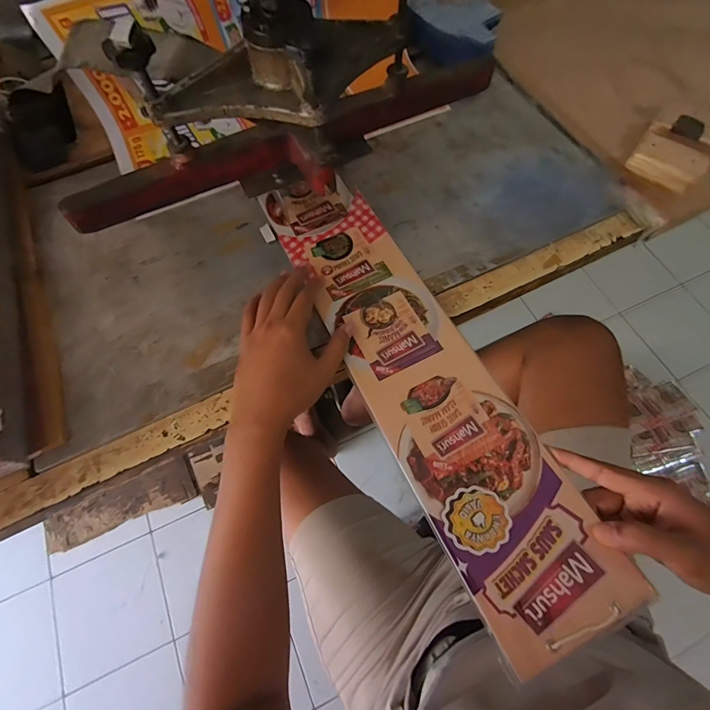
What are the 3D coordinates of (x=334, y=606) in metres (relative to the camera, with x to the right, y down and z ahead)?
(-0.028, 0.347, 0.514)

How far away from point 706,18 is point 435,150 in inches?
21.05

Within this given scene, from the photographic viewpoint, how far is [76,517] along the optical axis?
3.938 ft

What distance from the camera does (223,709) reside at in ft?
0.96

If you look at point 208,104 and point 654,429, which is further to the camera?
point 654,429

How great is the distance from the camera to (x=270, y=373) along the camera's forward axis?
348 mm

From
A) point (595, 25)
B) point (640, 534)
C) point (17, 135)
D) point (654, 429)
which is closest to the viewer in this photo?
point (640, 534)

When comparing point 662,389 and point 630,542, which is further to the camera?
point 662,389

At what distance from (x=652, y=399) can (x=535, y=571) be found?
1210 millimetres

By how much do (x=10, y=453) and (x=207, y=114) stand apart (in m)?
0.36

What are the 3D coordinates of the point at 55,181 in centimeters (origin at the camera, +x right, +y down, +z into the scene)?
(-42.3, -24.6, 52.7)

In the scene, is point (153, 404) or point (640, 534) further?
point (153, 404)

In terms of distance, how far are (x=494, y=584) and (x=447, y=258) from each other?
34.0 cm

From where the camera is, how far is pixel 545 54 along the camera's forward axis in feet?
2.15

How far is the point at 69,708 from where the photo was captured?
1.04m

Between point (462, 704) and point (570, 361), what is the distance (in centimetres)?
49.0

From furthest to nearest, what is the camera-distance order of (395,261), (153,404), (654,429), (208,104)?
(654,429) → (395,261) → (153,404) → (208,104)

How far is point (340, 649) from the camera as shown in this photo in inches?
19.97

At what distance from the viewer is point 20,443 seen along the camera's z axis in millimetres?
358

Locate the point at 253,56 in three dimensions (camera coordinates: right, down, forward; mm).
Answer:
(-87, -255, 319)

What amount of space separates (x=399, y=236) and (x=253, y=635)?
17.50 inches

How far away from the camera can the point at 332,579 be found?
52.2 cm

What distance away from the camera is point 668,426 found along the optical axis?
115.2 cm
